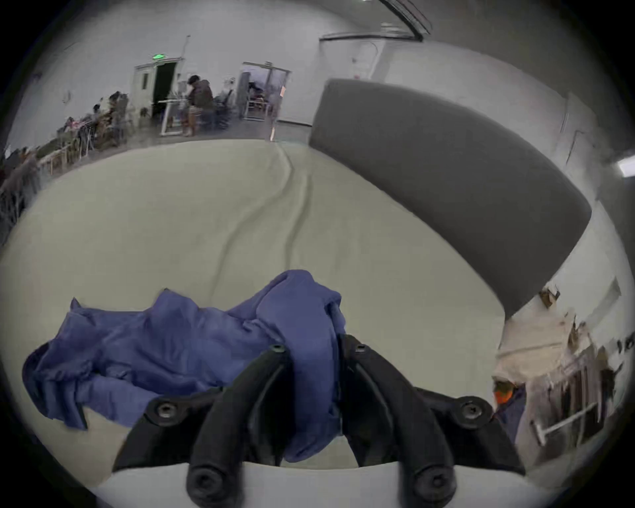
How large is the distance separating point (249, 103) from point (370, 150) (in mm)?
6606

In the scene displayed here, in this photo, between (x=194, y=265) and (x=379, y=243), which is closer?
(x=194, y=265)

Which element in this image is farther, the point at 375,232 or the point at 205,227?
the point at 375,232

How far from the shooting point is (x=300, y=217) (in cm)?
39.2

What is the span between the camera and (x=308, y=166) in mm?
655

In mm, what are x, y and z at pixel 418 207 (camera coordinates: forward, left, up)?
(647, -389, 183)

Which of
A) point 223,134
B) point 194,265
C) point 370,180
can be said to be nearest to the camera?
point 194,265

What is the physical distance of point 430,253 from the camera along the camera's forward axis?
45.4cm

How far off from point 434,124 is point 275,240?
0.68 m

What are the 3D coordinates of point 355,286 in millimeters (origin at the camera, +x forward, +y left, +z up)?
(297, -60, -51)

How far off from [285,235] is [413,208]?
0.56 metres

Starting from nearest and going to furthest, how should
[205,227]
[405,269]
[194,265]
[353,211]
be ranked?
[194,265]
[205,227]
[405,269]
[353,211]

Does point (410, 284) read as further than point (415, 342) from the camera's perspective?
Yes

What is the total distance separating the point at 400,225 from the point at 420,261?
15.2cm

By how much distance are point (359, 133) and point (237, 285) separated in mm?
881

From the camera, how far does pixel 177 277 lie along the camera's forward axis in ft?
0.71

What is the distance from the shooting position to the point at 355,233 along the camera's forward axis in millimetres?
407

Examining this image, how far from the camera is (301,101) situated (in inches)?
218.36

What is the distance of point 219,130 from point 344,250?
3931 millimetres

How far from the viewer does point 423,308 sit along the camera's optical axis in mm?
302

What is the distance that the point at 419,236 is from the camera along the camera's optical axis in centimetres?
51.0

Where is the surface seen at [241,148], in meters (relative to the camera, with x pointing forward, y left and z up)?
(0.665, 0.318, 0.445)

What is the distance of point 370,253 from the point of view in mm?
371
